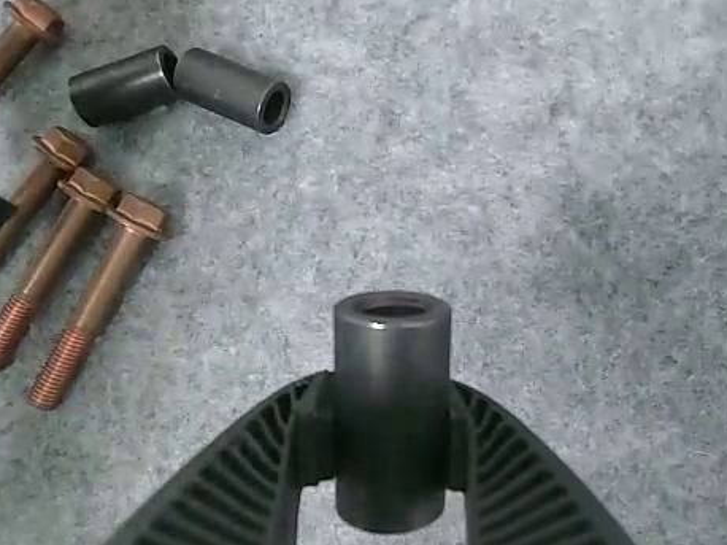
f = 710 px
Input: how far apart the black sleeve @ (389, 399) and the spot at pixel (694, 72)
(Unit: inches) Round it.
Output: approx 6 in
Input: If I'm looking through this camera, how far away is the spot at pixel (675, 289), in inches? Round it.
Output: Approximately 8 in.
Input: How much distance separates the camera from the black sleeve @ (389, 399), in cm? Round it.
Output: It's roughly 11 cm from the lens.
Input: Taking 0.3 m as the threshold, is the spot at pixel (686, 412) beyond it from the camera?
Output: No.
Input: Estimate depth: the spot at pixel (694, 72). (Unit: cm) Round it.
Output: About 21 cm.
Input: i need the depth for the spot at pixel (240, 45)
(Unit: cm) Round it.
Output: It's roughly 25 cm from the lens.
